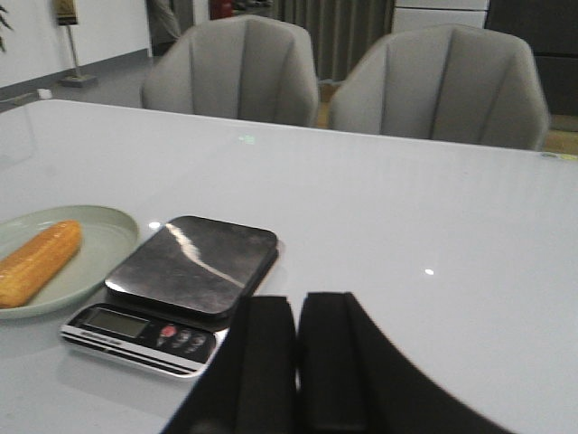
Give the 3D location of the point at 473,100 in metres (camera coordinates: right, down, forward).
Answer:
(0.435, -0.245, 1.039)

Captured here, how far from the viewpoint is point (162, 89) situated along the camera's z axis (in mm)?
1191

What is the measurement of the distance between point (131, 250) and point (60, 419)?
205mm

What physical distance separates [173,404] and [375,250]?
0.931 ft

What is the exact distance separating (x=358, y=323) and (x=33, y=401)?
363 mm

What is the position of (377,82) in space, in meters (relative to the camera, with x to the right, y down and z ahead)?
(0.223, -0.303, 1.095)

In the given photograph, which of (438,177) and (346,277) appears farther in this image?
(438,177)

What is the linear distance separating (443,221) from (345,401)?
551mm

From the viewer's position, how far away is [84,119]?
0.966 meters

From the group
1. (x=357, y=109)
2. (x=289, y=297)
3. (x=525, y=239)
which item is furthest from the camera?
(x=357, y=109)

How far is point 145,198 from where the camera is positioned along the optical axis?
649mm

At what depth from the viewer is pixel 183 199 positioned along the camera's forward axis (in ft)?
2.118

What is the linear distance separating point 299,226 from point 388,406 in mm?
511

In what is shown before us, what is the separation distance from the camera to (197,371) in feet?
1.156

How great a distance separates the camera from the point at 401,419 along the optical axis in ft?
0.215

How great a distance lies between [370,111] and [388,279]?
0.704 metres

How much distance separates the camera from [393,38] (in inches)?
43.29

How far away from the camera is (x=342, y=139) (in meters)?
0.851

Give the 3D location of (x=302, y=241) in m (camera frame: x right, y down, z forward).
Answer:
(0.019, 0.044, 0.547)

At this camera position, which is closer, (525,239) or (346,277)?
(346,277)

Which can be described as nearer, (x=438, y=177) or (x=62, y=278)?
(x=62, y=278)

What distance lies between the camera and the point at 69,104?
1.060 meters

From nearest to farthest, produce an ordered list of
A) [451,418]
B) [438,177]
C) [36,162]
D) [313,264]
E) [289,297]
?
[451,418] < [289,297] < [313,264] < [438,177] < [36,162]
